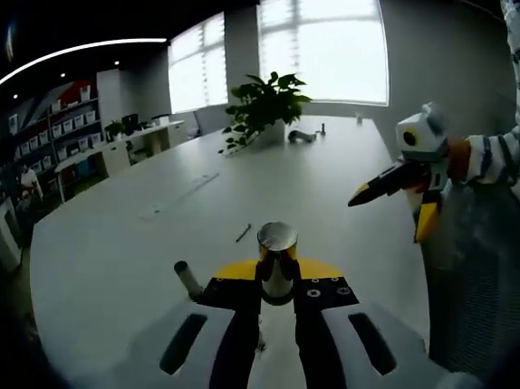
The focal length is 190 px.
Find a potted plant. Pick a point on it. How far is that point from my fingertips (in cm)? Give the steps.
Where the fingertips would meet: pixel (279, 266), depth ≈ 11.6 cm
Potted plant: pixel (270, 106), depth ≈ 87.0 cm
Forward = object depth − fingertip depth = 87.0 − 11.6 = 75.4 cm
Right of the fingertips ≈ -1.9 cm
Down from the fingertips ≈ -39.3 cm
Total distance = √(forward² + right² + down²) = √(75.4² + (-1.9)² + (-39.3)²) = 85.0 cm
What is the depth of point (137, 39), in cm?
225.4
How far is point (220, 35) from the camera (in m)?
2.552
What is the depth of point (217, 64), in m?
2.805
